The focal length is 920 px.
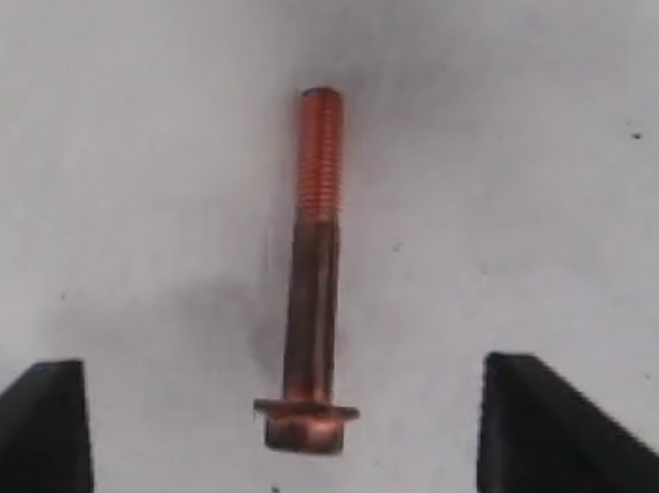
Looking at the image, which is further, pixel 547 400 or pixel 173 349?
pixel 173 349

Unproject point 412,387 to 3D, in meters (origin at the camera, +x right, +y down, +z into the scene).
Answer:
(0.018, 0.030, 0.206)

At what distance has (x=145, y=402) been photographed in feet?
0.65

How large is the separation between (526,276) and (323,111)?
0.06 m

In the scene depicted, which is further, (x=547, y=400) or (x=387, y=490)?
(x=387, y=490)

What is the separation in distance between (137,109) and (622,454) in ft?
0.46

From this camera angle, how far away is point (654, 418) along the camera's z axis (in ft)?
0.70

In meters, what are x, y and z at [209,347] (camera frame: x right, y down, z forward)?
(-0.026, 0.022, 0.201)

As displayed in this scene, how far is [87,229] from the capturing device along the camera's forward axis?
0.653ft

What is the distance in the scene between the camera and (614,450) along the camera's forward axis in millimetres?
93

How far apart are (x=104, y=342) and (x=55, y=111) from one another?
0.05 metres

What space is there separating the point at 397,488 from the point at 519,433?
11.0 centimetres

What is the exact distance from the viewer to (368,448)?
0.20m

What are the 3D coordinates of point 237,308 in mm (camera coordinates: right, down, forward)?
(-20, 13, 202)

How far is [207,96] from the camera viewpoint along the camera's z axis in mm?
204

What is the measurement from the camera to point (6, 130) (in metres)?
0.20

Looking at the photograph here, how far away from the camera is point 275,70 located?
20.6 centimetres

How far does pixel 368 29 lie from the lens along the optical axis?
0.21 meters

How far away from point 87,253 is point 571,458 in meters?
0.13

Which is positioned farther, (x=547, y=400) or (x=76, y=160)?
(x=76, y=160)

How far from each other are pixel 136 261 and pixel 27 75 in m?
0.05
